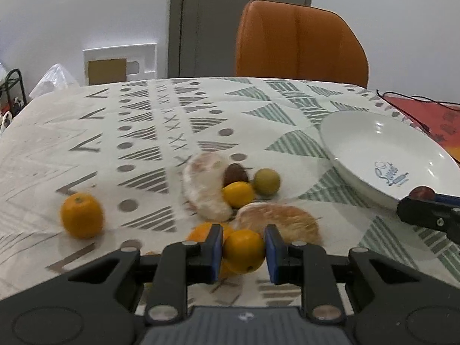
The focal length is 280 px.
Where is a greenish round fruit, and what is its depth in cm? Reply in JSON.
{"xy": [266, 182], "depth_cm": 26.7}
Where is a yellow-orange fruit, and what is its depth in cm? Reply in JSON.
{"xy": [238, 194], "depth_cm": 25.0}
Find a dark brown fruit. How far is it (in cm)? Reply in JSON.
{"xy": [235, 174], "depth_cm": 26.7}
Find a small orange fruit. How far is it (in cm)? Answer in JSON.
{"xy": [244, 251], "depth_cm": 12.6}
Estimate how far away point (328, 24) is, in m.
0.809
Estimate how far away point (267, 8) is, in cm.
73.0
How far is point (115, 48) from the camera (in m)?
1.426
